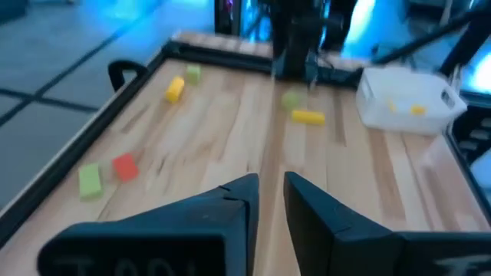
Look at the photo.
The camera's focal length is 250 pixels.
<question>Tell me: which way should the gripper move sideways to line up with the red block near (123,163), left or right?</question>
<answer>left</answer>
<question>Looking across the image horizontally, which side of the green block near (89,179) are the gripper fingers on?</question>
<answer>right</answer>
<question>With a forward move of 10 centimeters, do the fingertips end up short of where they'd be level with the green block near (89,179)?</question>
<answer>yep</answer>
